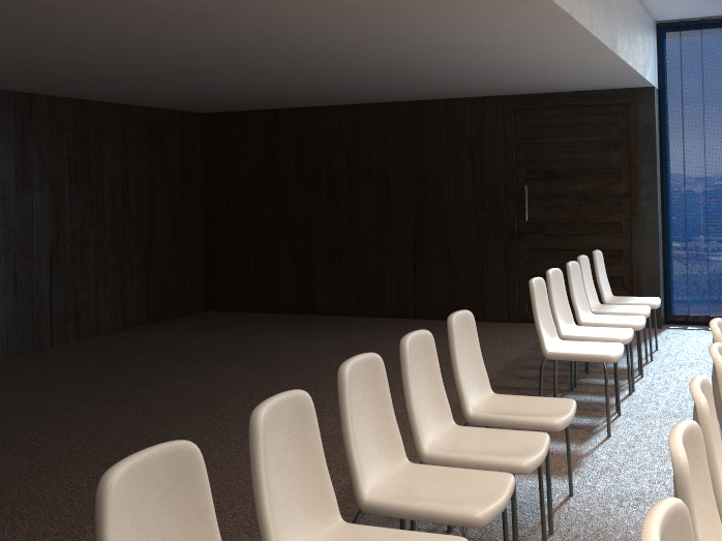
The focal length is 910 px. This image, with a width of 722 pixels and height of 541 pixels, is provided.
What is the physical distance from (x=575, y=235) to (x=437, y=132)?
189 cm

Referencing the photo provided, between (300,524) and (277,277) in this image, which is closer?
(300,524)

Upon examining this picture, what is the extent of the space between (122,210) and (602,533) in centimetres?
715

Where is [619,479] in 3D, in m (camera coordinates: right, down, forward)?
(1.30, 1.04, 4.70)

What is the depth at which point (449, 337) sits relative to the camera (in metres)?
4.19

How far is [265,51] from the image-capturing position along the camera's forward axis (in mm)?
6203

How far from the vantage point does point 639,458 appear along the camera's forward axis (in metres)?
5.03

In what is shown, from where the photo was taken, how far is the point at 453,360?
4.18 metres

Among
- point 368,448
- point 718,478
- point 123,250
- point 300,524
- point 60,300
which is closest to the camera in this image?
point 718,478

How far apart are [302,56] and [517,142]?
3.83 m

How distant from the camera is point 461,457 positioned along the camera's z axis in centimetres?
354

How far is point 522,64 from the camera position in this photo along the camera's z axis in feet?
23.5

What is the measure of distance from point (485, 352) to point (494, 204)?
216cm

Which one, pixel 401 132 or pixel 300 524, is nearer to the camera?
pixel 300 524

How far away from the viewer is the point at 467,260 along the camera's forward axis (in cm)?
999

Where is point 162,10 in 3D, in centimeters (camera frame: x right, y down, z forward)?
(-106, -138, 472)

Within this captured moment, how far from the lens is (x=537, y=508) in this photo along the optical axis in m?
4.33

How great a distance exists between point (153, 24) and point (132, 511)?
142 inches

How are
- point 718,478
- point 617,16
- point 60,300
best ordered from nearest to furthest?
point 718,478 < point 617,16 < point 60,300

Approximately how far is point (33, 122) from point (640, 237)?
6.12 metres

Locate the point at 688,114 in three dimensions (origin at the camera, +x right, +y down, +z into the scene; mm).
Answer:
(3357, -1594, 9098)

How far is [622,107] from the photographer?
361 inches
